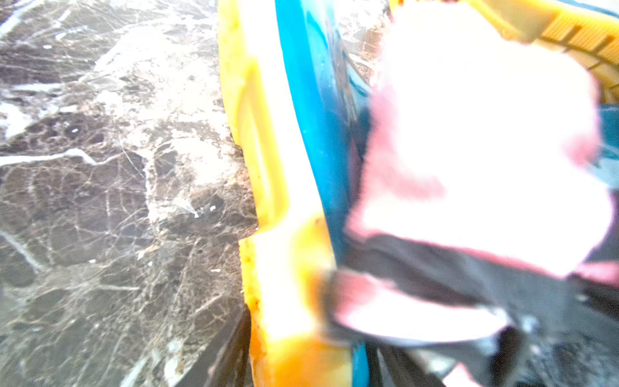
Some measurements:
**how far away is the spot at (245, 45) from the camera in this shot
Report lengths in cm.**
About 7.9cm.

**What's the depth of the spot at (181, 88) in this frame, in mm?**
About 142mm.

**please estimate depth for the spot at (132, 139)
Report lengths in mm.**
About 126mm.

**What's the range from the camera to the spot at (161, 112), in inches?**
About 5.3in.

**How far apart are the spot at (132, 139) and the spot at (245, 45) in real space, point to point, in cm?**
About 9.5cm.

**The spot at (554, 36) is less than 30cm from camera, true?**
Yes.

